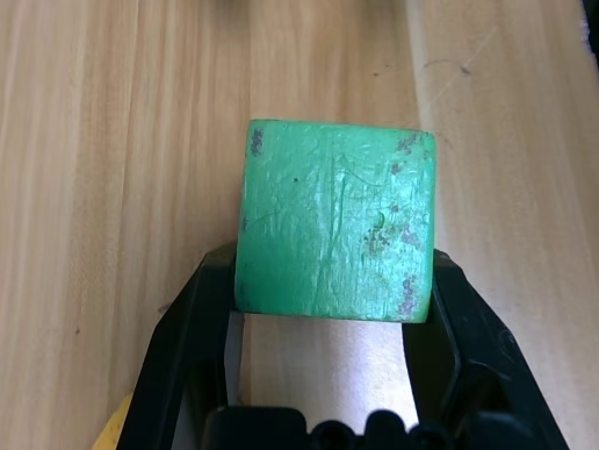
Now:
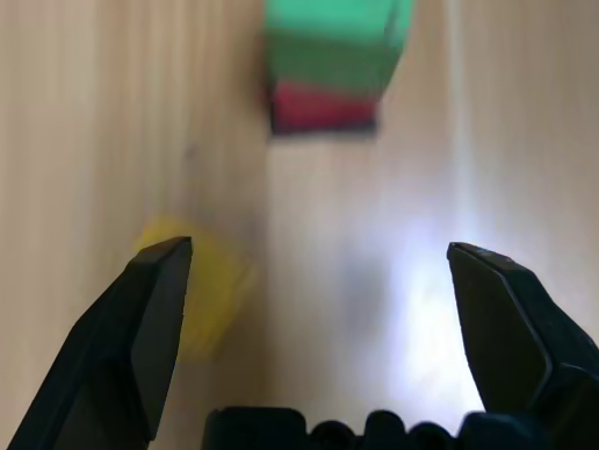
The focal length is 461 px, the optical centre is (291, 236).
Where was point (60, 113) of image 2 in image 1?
[38, 261]
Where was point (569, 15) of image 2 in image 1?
[544, 170]
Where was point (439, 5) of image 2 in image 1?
hidden
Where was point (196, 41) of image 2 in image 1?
[182, 190]
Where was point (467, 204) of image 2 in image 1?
hidden
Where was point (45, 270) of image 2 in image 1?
[6, 436]
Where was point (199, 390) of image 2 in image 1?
out of view
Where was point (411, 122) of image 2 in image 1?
hidden
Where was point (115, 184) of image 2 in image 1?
[91, 338]
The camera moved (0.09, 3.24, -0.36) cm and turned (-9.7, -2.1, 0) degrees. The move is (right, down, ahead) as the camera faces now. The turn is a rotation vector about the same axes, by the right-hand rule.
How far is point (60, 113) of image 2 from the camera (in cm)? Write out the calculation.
Match in image 1: (38, 261)
Lens distortion: small
Corrected for the turn = (38, 261) rotated by (9.7, 2.1, 0) degrees = (58, 183)
Parallax in y = 183 - 113 = 70 px
Pixels from centre = 183 - 236 = -53 px
Depth = (focal length × move down - pixels from centre × move ahead) / parallax = (461 × 3.24 - (-53) × (-0.36)) / 70 = (1493.64 - 19.08) / 70 = 1474.56 / 70 = 21.1 cm
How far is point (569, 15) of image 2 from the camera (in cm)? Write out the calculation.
Match in image 1: (544, 170)
Lens distortion: small
Corrected for the turn = (544, 170) rotated by (9.7, 2.1, 0) degrees = (577, 85)
Parallax in y = 85 - 15 = 70 px
Pixels from centre = 85 - 236 = -151 px
Depth = (focal length × move down - pixels from centre × move ahead) / parallax = (461 × 3.24 - (-151) × (-0.36)) / 70 = (1493.64 - 54.36) / 70 = 1439.28 / 70 = 20.6 cm
